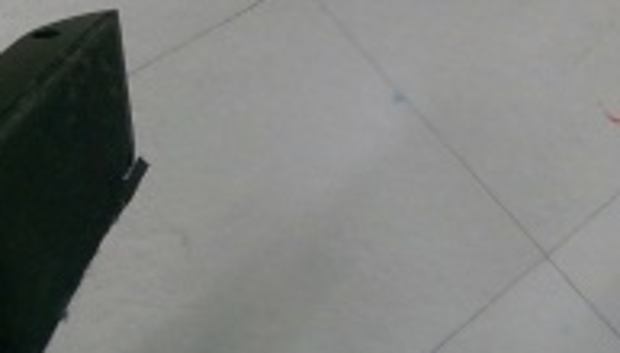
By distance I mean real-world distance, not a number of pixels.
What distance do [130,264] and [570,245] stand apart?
0.313ft

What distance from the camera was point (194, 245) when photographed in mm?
152

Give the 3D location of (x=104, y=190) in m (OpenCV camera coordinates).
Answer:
(-0.028, 0.002, 0.097)

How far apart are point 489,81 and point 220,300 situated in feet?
0.273

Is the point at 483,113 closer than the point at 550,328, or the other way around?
the point at 550,328

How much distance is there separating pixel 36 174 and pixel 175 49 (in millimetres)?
97

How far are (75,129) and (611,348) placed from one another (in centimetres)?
11.6

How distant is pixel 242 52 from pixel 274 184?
0.119ft

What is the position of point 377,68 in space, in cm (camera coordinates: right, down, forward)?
(1.7, -2.7, 17.1)

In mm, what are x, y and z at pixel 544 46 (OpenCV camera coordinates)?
(61, -34, 175)

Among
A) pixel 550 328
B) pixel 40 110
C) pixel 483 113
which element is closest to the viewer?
pixel 40 110

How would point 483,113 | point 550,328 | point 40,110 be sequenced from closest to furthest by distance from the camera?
point 40,110
point 550,328
point 483,113

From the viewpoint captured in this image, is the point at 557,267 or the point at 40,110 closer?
the point at 40,110

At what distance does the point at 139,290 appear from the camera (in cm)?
14.7

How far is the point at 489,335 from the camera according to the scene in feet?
0.477

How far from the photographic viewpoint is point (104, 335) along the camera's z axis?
0.144m

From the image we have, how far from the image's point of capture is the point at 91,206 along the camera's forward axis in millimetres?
93

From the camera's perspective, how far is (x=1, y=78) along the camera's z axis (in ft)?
0.272

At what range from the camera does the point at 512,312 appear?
0.147 meters

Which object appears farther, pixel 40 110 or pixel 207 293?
pixel 207 293

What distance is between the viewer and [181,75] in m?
0.169

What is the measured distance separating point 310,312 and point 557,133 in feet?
0.241

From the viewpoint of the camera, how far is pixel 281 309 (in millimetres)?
147
